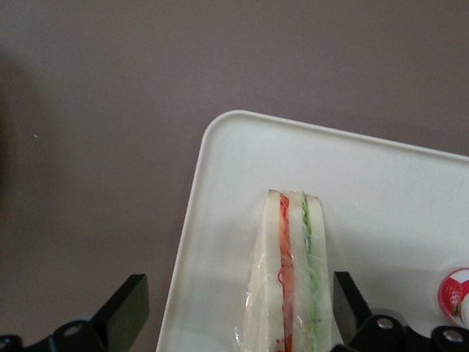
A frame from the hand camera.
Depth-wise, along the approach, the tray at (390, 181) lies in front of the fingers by 11.5cm.
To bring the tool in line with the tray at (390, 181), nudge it right.
